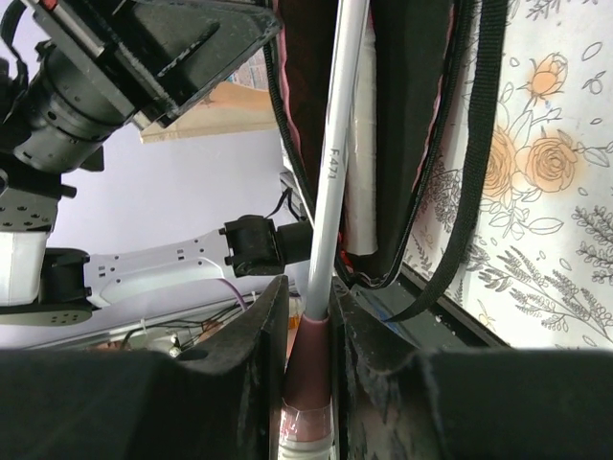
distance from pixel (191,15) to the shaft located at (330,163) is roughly sixteen centimetres
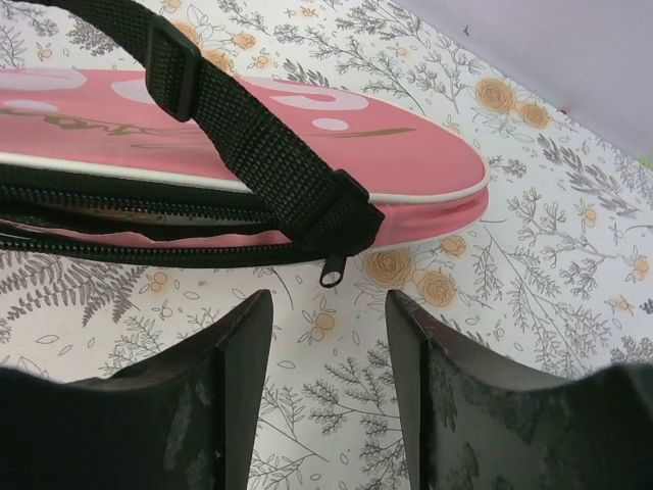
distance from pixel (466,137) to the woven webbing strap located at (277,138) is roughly twenty-nine centimetres
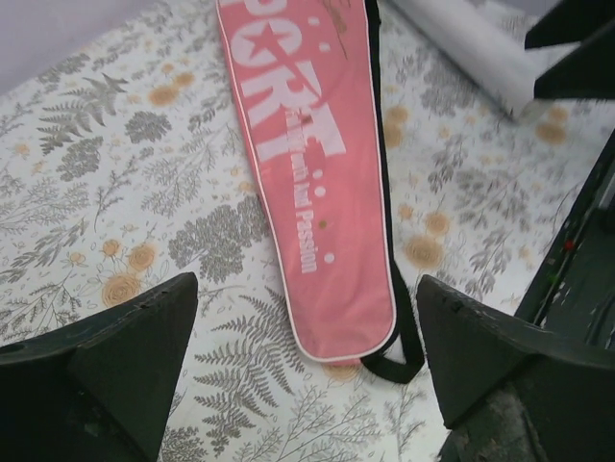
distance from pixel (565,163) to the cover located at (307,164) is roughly thirty-three centimetres
